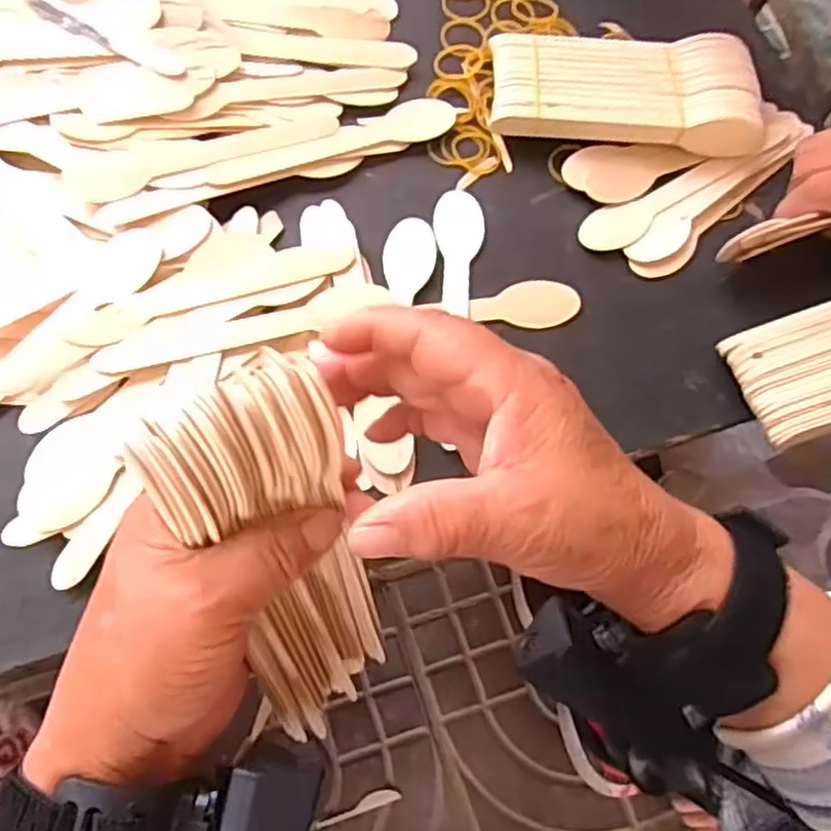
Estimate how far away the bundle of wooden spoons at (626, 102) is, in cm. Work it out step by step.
Edge pixels: (491, 102), (765, 102)
Actual span ≈ 16.4 cm
Span in the image = 765 − 491 = 274 px
Focal length ≈ 730 px
Distance = focal length × actual span / span in the image = 730 × 16.4 / 274 = 43.7 cm
